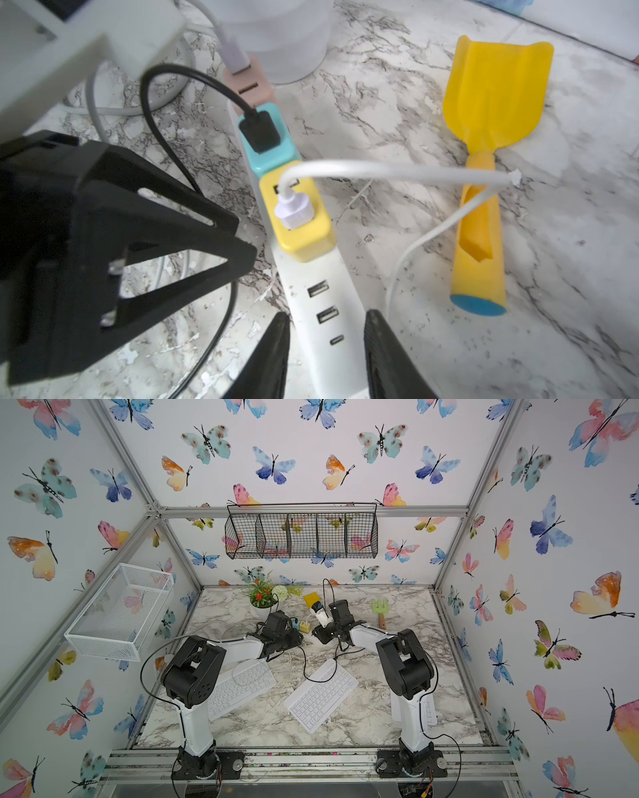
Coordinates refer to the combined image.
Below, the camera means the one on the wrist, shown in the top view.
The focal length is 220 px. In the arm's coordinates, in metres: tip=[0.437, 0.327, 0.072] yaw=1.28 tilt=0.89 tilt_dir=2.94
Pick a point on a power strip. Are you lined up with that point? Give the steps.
Power strip: pixel (342, 287)
Spot straight below the gripper: (329, 320)
Gap right in the image ≈ 0.007 m
Gap up in the image ≈ 0.017 m
Image right, in the arm's axes = (cos(yaw), sin(yaw)) = (cos(1.28), sin(1.28)) = (0.287, 0.958)
Image up, in the arm's axes = (-sin(yaw), cos(yaw)) = (-0.958, 0.287)
Move = gap right · image right + gap up · image up = 0.007 · (0.287, 0.958) + 0.017 · (-0.958, 0.287) = (-0.014, 0.012) m
Goal = tip + move = (0.437, 0.327) + (-0.014, 0.012) = (0.423, 0.339) m
Length of the move = √((-0.014)² + 0.012²) = 0.018 m
Lined up (within 0.02 m)? 0.018 < 0.02, so yes
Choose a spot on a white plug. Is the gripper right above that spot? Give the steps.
White plug: pixel (294, 210)
Spot straight below the gripper: (329, 320)
Gap right in the image ≈ -0.008 m
Gap up in the image ≈ 0.038 m
Image right, in the arm's axes = (cos(yaw), sin(yaw)) = (cos(1.28), sin(1.28)) = (0.287, 0.958)
Image up, in the arm's axes = (-sin(yaw), cos(yaw)) = (-0.958, 0.287)
Move = gap right · image right + gap up · image up = -0.008 · (0.287, 0.958) + 0.038 · (-0.958, 0.287) = (-0.039, 0.003) m
Goal = tip + move = (0.437, 0.327) + (-0.039, 0.003) = (0.398, 0.330) m
Length of the move = √((-0.039)² + 0.003²) = 0.039 m
Lined up (within 0.02 m)? 0.039 ≥ 0.02, so no
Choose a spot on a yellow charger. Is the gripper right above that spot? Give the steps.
Yellow charger: pixel (304, 238)
Spot straight below the gripper: (329, 320)
Gap right in the image ≈ -0.008 m
Gap up in the image ≈ 0.033 m
Image right, in the arm's axes = (cos(yaw), sin(yaw)) = (cos(1.28), sin(1.28)) = (0.287, 0.958)
Image up, in the arm's axes = (-sin(yaw), cos(yaw)) = (-0.958, 0.287)
Move = gap right · image right + gap up · image up = -0.008 · (0.287, 0.958) + 0.033 · (-0.958, 0.287) = (-0.034, 0.002) m
Goal = tip + move = (0.437, 0.327) + (-0.034, 0.002) = (0.403, 0.329) m
Length of the move = √((-0.034)² + 0.002²) = 0.034 m
Lined up (within 0.02 m)? 0.034 ≥ 0.02, so no
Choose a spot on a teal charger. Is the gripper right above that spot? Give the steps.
Teal charger: pixel (256, 162)
Spot straight below the gripper: (329, 320)
Gap right in the image ≈ -0.034 m
Gap up in the image ≈ 0.070 m
Image right, in the arm's axes = (cos(yaw), sin(yaw)) = (cos(1.28), sin(1.28)) = (0.287, 0.958)
Image up, in the arm's axes = (-sin(yaw), cos(yaw)) = (-0.958, 0.287)
Move = gap right · image right + gap up · image up = -0.034 · (0.287, 0.958) + 0.070 · (-0.958, 0.287) = (-0.077, -0.012) m
Goal = tip + move = (0.437, 0.327) + (-0.077, -0.012) = (0.360, 0.315) m
Length of the move = √((-0.077)² + (-0.012)²) = 0.078 m
Lined up (within 0.02 m)? 0.078 ≥ 0.02, so no
